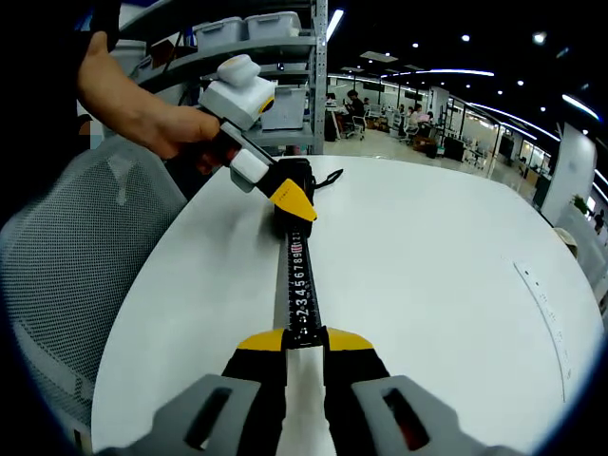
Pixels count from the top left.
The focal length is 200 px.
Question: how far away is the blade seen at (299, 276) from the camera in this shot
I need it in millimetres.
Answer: 152

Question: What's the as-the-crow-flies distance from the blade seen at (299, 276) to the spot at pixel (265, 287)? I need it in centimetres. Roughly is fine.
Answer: 6

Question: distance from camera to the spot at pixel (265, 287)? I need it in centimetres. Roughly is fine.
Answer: 19

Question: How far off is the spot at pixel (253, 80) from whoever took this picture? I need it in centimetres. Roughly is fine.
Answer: 16

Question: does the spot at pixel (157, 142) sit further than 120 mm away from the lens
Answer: Yes

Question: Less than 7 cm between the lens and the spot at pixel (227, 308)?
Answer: No

